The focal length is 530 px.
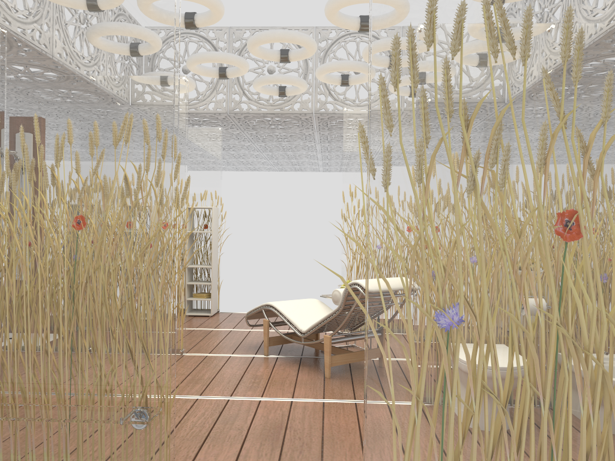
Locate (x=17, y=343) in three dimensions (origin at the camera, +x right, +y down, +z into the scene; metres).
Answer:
(-1.35, 0.53, 2.47)

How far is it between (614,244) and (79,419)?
2.08m

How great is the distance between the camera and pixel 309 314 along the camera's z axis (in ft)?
16.0

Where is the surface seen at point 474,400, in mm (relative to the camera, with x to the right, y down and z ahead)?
(361, 368, 1155)

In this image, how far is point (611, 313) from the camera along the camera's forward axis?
1143 mm

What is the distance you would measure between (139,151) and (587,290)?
196 centimetres

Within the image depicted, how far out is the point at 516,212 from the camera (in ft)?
3.78

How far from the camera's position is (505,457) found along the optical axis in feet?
3.78

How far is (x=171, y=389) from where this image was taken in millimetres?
2517

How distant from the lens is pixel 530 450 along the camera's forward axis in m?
1.15

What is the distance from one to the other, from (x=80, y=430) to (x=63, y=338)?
43 centimetres

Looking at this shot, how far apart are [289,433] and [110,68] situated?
2192 millimetres

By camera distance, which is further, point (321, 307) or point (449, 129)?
point (321, 307)

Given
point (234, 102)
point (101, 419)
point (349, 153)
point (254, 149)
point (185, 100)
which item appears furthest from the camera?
point (254, 149)

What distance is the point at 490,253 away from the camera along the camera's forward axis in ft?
3.78

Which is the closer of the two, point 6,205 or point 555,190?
point 555,190

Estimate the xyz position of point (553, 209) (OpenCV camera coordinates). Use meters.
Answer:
(0.53, -0.04, 1.15)

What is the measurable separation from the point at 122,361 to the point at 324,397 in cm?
183

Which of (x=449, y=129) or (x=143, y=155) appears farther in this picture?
(x=143, y=155)

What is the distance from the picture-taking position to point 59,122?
2.46m

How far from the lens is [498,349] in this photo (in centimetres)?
115

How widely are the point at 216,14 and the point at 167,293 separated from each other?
294 cm

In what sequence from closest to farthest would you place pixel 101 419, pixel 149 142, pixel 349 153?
pixel 101 419, pixel 149 142, pixel 349 153
